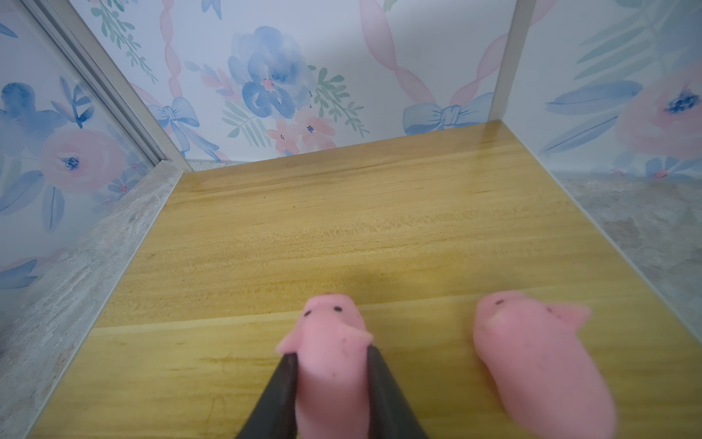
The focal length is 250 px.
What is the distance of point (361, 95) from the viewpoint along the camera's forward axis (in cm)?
39.6

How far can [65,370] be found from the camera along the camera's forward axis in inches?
5.22

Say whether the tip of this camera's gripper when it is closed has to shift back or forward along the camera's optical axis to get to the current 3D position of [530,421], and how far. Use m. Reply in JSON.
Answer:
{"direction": "back", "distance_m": 0.017}

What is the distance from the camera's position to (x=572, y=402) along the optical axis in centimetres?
7.1

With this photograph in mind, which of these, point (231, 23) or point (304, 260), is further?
point (231, 23)

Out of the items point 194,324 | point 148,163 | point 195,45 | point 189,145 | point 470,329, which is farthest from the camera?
point 148,163

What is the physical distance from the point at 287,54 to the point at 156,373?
0.410m

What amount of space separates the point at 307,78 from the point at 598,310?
42.0 centimetres

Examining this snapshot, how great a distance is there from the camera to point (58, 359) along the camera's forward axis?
32.2cm

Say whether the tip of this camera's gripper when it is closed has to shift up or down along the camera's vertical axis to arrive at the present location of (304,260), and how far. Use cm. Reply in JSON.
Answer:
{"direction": "up", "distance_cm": 2.7}

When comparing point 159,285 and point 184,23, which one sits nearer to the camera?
point 159,285

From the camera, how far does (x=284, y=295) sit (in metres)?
0.137

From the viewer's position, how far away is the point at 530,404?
7.5 cm

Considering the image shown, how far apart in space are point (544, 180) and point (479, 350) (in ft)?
0.391

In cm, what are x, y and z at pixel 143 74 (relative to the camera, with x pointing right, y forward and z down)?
(-37.6, 49.0, -27.3)

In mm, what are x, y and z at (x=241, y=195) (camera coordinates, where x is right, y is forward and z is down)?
(-75, 201, -18)

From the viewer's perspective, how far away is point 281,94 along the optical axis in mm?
434

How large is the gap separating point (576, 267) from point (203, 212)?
9.32 inches

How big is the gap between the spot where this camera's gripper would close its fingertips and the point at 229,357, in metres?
0.058

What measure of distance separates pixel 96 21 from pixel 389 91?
0.535 m

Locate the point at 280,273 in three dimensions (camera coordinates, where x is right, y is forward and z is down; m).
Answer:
(-0.031, 0.147, 0.030)

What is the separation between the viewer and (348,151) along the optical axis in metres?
0.212

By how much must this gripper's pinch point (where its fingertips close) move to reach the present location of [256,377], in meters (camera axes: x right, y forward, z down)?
(-0.034, 0.019, 0.018)

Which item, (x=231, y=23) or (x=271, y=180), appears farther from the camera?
(x=231, y=23)

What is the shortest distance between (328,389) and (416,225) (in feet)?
0.333

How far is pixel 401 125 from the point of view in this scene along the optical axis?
1.348ft

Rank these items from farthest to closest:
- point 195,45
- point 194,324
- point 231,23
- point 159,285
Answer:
point 195,45, point 231,23, point 159,285, point 194,324
